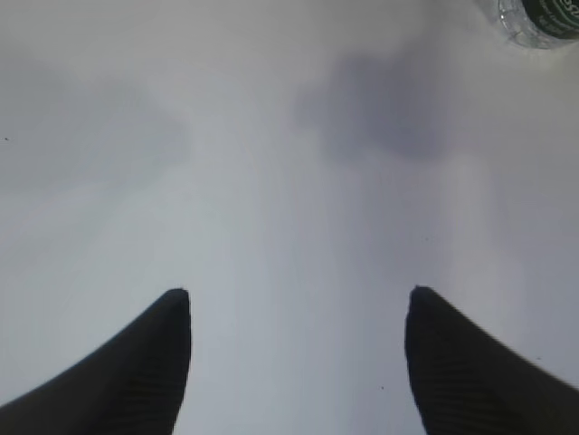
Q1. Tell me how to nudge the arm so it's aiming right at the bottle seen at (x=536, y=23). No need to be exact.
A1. right by 14 centimetres, then up by 8 centimetres

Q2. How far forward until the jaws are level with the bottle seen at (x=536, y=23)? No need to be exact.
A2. 18 centimetres

